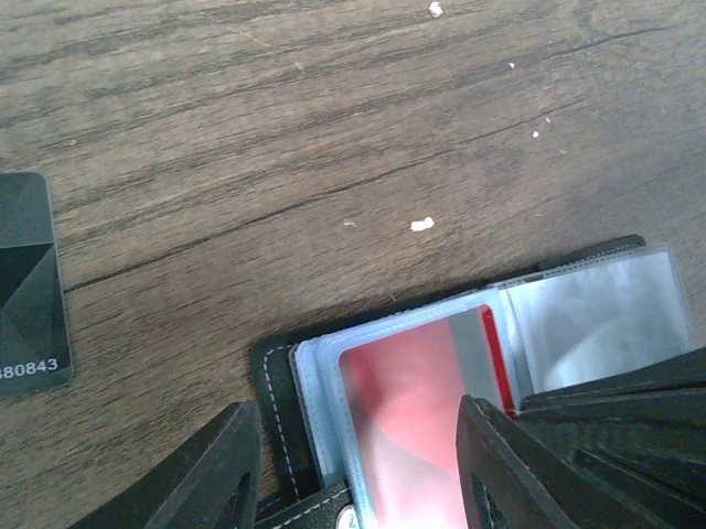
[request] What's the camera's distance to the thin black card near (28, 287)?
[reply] 10.5 cm
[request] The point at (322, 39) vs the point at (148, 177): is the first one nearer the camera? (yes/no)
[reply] No
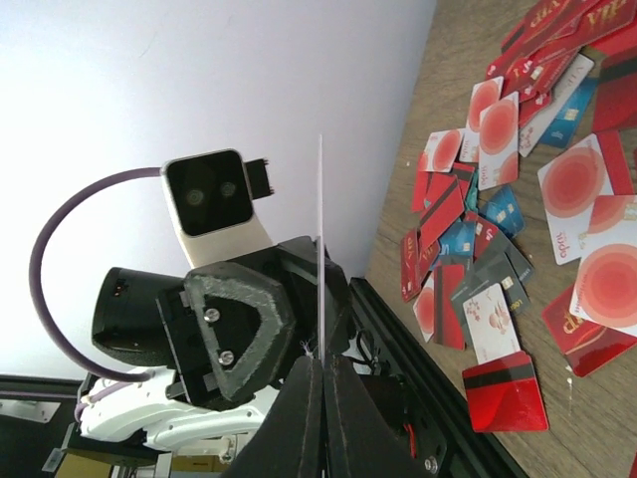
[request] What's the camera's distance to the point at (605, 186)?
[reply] 26.5 cm
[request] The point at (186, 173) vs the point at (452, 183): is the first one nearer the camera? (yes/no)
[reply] Yes
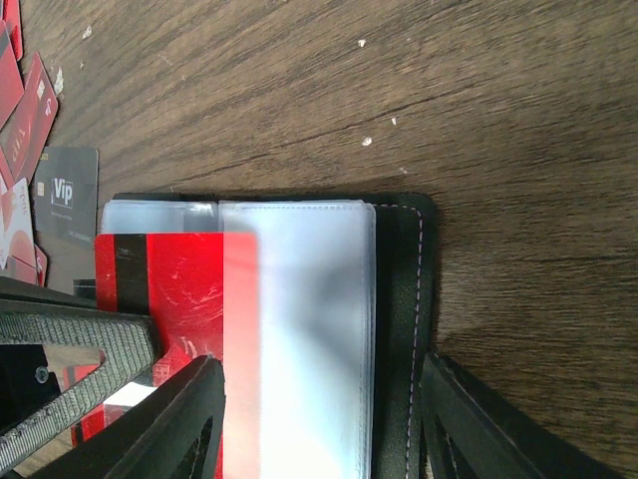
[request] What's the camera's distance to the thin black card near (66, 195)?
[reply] 22.3 cm
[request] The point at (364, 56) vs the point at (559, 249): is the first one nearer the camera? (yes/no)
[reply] No
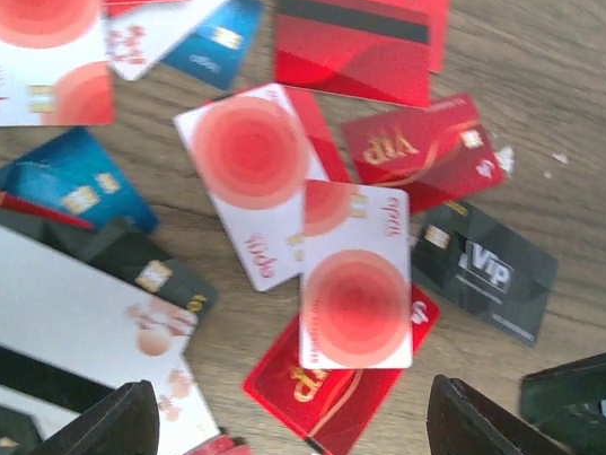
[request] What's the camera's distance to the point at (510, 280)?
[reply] 23.5 cm
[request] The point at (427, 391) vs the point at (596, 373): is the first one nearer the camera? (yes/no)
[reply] No
